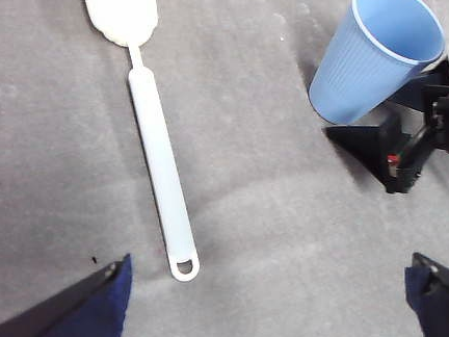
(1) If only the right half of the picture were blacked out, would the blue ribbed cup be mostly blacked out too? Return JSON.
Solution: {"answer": "yes"}
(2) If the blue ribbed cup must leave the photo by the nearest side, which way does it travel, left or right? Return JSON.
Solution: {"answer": "right"}
